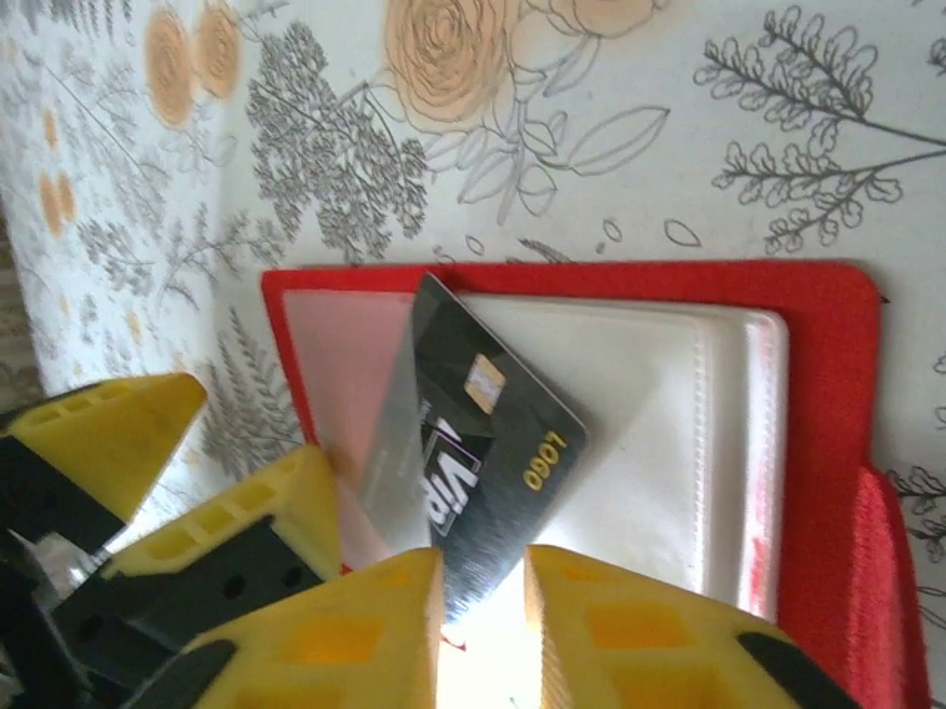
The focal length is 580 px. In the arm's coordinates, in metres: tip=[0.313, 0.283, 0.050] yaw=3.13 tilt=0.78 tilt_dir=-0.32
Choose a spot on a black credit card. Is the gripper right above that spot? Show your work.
Black credit card: at (495, 443)
Where the gripper would land: (591, 504)
Error right in the image ~ -0.021 m
Error up in the image ~ 0.010 m
Image right, in the arm's axes = (cos(yaw), sin(yaw)) = (cos(3.13), sin(3.13)) = (-1.000, 0.012)
Image up, in the arm's axes = (-sin(yaw), cos(yaw)) = (-0.012, -1.000)
Move = error right * image right + error up * image up = -0.021 * (-1.000, 0.012) + 0.010 * (-0.012, -1.000) = (0.021, -0.010) m
Target = tip + move = (0.313, 0.283) + (0.021, -0.010) = (0.334, 0.273) m
Distance to move = sqrt(0.021**2 + (-0.010)**2) = 0.023 m
Lined up (within 0.02 m)? 0.023 >= 0.02, so no
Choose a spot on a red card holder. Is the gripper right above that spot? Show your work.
Red card holder: at (822, 443)
Where the gripper would land: (591, 504)
Error right in the image ~ 0.039 m
Error up in the image ~ 0.022 m
Image right, in the arm's axes = (cos(yaw), sin(yaw)) = (cos(3.13), sin(3.13)) = (-1.000, 0.012)
Image up, in the arm's axes = (-sin(yaw), cos(yaw)) = (-0.012, -1.000)
Move = error right * image right + error up * image up = 0.039 * (-1.000, 0.012) + 0.022 * (-0.012, -1.000) = (-0.039, -0.022) m
Target = tip + move = (0.313, 0.283) + (-0.039, -0.022) = (0.274, 0.261) m
Distance to move = sqrt((-0.039)**2 + (-0.022)**2) = 0.045 m
Lined up (within 0.02 m)? 0.045 >= 0.02, so no
